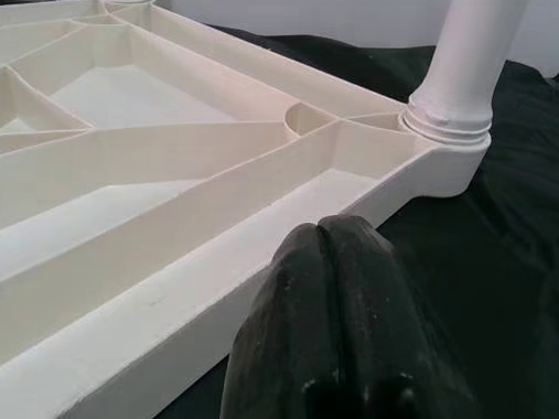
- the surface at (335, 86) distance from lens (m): 0.297
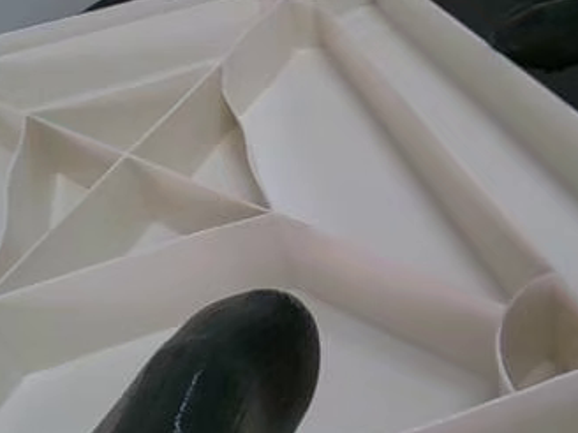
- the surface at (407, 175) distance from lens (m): 0.288
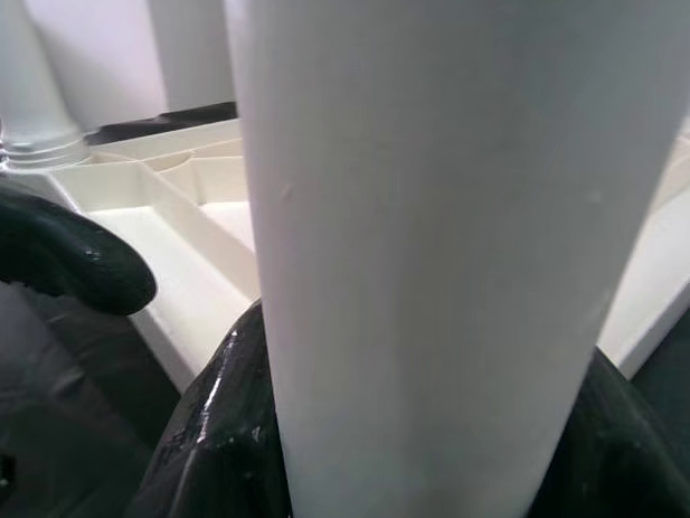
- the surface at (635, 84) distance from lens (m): 0.047
